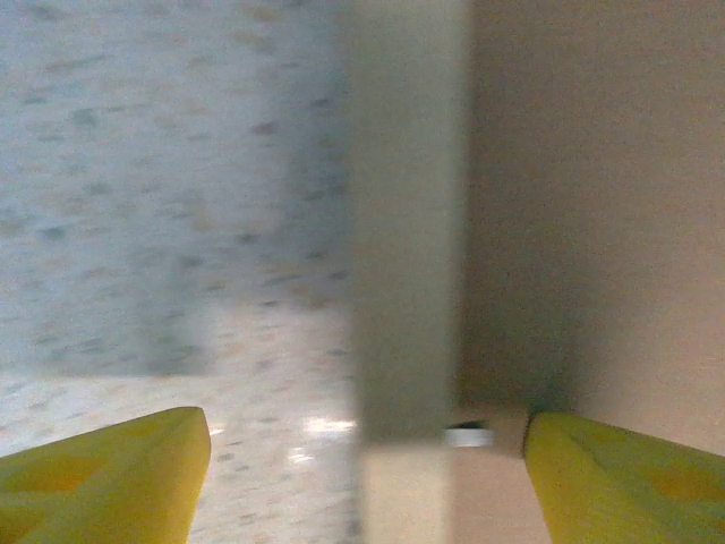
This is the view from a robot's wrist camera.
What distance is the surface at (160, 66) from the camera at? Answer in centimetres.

8.6 centimetres

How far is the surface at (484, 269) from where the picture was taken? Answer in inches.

4.0 inches

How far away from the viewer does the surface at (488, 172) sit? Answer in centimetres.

9.4 centimetres

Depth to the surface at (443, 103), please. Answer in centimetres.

8.1 centimetres

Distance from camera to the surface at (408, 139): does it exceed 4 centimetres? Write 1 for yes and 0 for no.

1

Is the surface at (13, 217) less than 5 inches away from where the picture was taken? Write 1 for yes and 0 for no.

1

